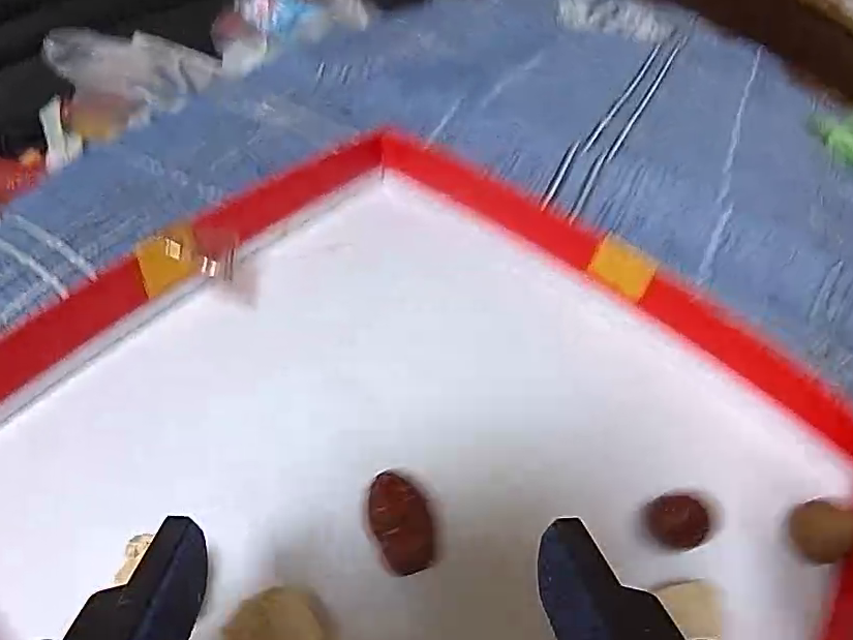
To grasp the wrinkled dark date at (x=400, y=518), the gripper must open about 17 mm.
